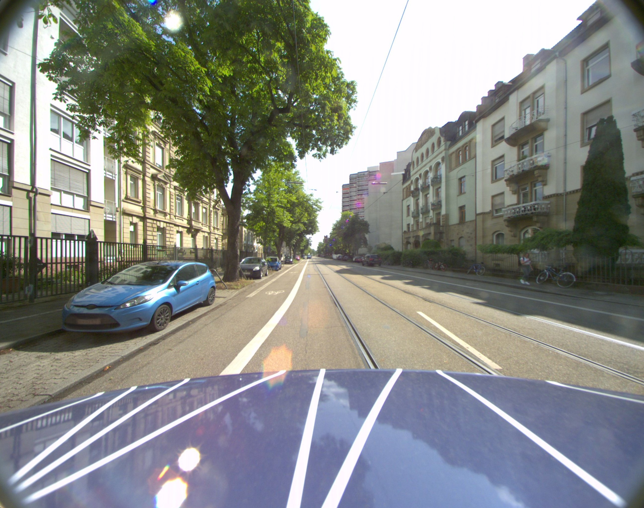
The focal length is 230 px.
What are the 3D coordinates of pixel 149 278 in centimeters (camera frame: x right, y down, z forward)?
(-502, 64, 654)

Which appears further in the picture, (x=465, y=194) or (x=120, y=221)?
(x=465, y=194)

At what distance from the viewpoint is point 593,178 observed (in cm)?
998

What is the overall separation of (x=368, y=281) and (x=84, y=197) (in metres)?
18.4

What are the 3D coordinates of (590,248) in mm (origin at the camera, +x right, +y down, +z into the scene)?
(11748, -330, 9944)

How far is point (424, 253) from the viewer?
937 inches

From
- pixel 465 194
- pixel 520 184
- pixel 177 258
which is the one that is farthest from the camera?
pixel 465 194

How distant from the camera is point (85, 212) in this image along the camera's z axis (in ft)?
46.1

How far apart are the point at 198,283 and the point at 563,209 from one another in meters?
23.2

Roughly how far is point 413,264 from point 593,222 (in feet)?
54.5

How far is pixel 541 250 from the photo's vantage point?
1366cm

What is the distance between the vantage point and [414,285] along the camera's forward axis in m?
12.1

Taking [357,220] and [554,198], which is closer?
[554,198]

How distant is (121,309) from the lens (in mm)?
4289

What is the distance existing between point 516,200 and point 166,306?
25397mm

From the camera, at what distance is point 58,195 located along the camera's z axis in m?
12.8

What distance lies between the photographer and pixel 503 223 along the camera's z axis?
21.1 m

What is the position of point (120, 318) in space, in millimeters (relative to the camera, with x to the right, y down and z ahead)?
(-3784, 1165, 4221)

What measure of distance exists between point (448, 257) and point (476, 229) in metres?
4.55

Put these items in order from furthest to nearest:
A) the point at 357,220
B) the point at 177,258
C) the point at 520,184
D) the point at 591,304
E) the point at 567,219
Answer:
the point at 357,220 > the point at 520,184 > the point at 567,219 > the point at 177,258 > the point at 591,304

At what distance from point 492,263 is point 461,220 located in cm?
698

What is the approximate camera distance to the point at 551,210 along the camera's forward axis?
54.1ft

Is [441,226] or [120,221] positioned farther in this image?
[441,226]
